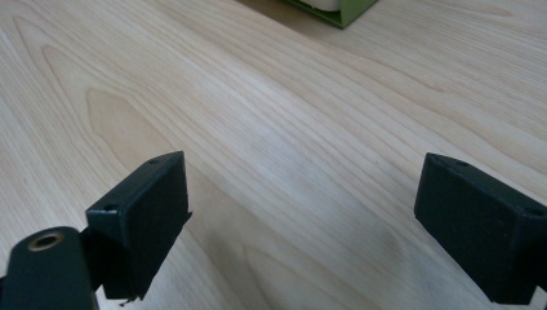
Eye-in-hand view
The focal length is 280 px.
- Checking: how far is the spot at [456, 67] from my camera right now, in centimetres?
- 15.9 cm.
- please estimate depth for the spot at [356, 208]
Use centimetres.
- 11.6 cm.
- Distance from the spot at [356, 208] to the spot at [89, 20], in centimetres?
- 21.5 cm.
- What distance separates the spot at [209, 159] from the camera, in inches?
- 5.2 in.
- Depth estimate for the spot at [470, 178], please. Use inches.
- 2.9 in.
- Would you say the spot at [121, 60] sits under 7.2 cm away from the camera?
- Nope.
